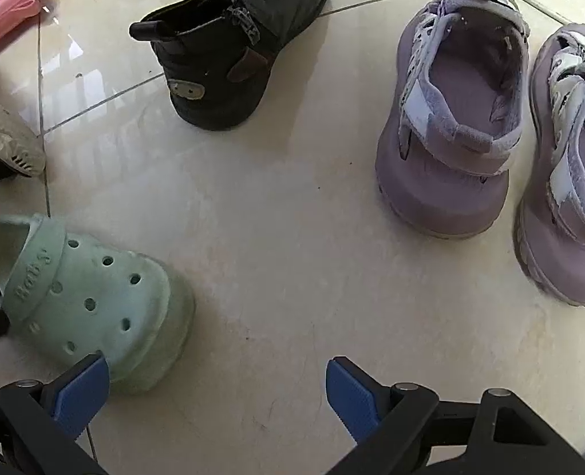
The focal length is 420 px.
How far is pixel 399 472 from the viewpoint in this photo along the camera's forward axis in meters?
0.064

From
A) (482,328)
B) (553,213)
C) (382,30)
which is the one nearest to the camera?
(553,213)

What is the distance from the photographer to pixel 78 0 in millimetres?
341

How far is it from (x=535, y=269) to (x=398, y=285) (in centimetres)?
8.0

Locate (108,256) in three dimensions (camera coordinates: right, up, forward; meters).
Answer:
(-0.094, -0.009, 0.204)

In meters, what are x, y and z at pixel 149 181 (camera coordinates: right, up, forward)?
(-0.092, 0.037, 0.262)

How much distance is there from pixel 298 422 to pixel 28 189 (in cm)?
25.1

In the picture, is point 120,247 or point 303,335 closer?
point 303,335

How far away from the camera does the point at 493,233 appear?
229mm

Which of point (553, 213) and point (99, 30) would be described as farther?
point (99, 30)

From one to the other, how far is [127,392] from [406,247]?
0.569ft

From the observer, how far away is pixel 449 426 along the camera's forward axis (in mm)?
79

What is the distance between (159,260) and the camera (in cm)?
24.4

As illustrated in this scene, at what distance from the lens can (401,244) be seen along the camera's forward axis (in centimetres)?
23.3

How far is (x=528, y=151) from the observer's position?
0.795 feet

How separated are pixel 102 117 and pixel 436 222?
240mm

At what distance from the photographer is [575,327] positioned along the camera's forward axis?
0.207 meters

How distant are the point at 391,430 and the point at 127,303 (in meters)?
0.155

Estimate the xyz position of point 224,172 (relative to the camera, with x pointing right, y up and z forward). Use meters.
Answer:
(-0.041, 0.040, 0.258)

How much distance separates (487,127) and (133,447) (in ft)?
0.906

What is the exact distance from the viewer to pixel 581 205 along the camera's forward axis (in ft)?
0.520

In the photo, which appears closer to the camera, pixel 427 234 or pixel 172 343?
pixel 172 343

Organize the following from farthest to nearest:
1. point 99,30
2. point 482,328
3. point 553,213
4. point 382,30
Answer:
point 99,30 > point 382,30 > point 482,328 > point 553,213
